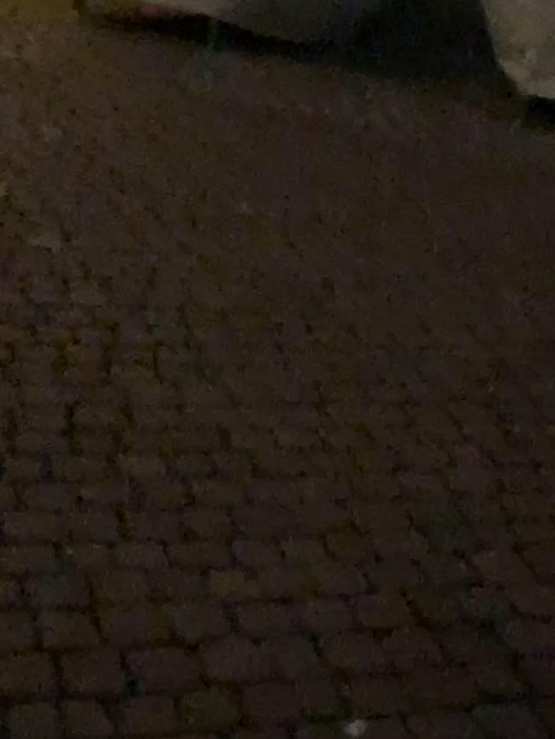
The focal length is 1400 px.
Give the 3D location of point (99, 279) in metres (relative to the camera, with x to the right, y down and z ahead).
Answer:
(-0.45, -0.23, 3.62)

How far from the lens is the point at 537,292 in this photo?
4048mm

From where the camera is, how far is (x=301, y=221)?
433 centimetres

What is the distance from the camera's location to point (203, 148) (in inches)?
189

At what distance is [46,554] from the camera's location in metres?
2.38

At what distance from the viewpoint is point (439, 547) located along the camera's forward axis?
2.56 meters

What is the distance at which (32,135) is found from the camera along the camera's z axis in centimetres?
458

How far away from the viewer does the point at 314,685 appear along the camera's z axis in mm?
2130

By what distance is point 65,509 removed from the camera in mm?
2525

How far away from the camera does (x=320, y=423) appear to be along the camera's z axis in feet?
9.84
